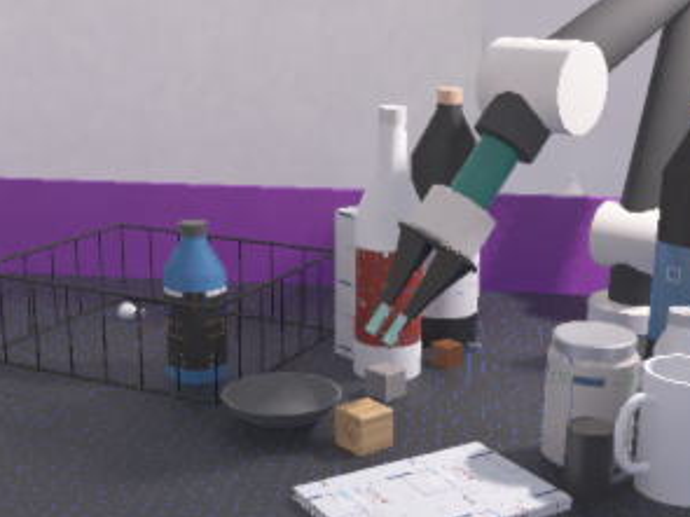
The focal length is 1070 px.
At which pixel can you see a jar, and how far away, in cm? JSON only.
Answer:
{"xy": [588, 380], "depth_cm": 93.8}

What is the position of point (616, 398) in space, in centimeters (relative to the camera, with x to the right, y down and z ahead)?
(24.3, 12.6, 94.3)

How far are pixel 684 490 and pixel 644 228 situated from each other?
50.5 cm

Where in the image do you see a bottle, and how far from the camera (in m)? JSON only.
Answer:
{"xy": [195, 326], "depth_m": 1.172}

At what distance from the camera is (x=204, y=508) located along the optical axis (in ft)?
2.941

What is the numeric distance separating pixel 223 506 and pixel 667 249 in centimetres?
58.9

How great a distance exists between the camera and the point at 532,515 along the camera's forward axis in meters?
0.875

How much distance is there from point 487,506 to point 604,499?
112mm

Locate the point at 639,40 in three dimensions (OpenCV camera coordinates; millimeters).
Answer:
(319, -235, 1158)

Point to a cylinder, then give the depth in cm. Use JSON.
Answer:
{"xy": [588, 459], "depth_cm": 89.8}

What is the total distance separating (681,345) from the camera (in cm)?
100.8

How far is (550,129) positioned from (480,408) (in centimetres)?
30.1

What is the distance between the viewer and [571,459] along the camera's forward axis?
35.70 inches

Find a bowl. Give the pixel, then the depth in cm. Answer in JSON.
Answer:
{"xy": [281, 398], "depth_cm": 112.7}

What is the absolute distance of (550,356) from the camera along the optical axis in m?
0.967

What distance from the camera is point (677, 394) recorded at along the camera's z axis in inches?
34.72

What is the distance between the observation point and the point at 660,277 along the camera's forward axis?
1201mm

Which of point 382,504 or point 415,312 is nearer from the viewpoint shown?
point 382,504

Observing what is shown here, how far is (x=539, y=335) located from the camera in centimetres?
136.3
